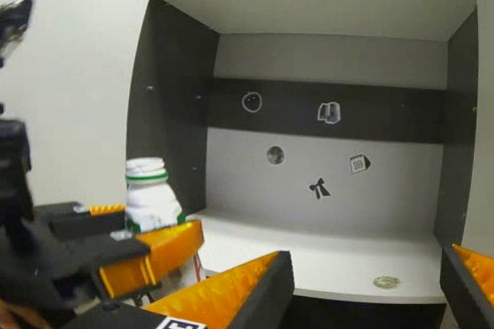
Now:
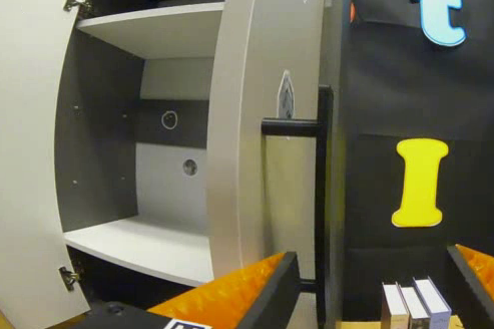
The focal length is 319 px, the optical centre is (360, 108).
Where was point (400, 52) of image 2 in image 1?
hidden
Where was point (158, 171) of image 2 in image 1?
[234, 159]
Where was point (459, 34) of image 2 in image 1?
out of view
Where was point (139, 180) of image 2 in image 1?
[210, 169]
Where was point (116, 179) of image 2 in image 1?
[187, 167]
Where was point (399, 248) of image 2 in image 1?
hidden
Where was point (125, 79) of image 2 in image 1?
[199, 55]
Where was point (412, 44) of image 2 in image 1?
hidden
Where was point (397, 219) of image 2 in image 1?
hidden
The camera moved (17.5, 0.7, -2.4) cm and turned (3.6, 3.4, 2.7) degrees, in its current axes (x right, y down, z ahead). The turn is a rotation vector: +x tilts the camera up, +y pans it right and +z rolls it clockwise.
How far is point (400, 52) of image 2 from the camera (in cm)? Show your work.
Same point in image 1: hidden, so can't triangulate
Depth by eye ≈ 101.0 cm
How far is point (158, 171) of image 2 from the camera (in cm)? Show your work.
Same point in image 1: (234, 159)
Lens distortion: too large to triangulate
Depth by eye ≈ 60.5 cm
